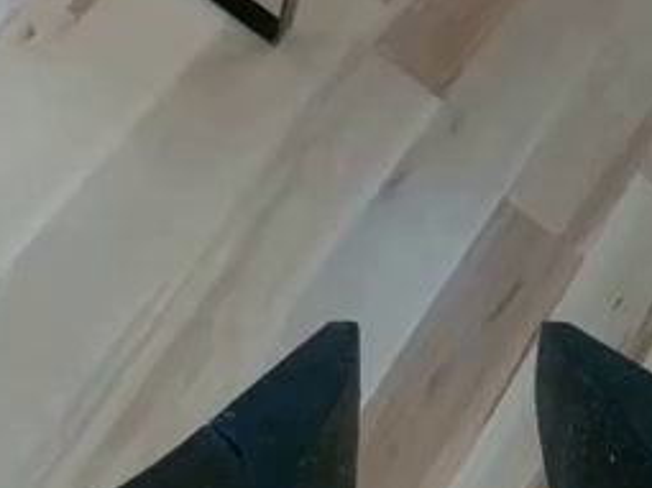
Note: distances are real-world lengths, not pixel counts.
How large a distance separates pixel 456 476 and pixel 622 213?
0.14 meters

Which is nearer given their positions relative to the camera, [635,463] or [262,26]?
[635,463]

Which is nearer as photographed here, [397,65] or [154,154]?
[154,154]

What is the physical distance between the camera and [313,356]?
0.311 feet

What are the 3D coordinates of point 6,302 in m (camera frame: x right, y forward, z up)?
(-0.113, 0.303, -0.021)

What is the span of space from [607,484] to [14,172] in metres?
0.28

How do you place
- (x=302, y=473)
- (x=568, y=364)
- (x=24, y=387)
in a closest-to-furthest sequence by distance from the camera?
(x=302, y=473) < (x=568, y=364) < (x=24, y=387)

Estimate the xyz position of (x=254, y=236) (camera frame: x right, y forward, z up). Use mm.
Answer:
(-27, 325, 3)

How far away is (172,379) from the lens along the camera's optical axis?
0.31m

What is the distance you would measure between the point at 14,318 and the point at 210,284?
0.229 ft

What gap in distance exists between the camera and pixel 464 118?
352 mm

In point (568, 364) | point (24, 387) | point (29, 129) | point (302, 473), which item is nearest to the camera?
point (302, 473)

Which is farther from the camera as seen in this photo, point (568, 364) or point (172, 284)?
point (172, 284)

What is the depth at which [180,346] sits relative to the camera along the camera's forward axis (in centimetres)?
31.1

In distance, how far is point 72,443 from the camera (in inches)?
11.69

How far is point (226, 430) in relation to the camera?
0.247ft

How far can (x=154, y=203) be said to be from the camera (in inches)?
12.62

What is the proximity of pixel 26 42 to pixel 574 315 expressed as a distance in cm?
24.5

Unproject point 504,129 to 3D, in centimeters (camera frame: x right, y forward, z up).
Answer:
(7.8, 35.4, 5.0)

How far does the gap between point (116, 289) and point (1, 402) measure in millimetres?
54

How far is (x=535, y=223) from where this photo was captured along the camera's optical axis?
347 mm

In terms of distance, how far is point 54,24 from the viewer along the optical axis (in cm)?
32.9

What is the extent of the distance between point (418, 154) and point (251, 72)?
76 millimetres
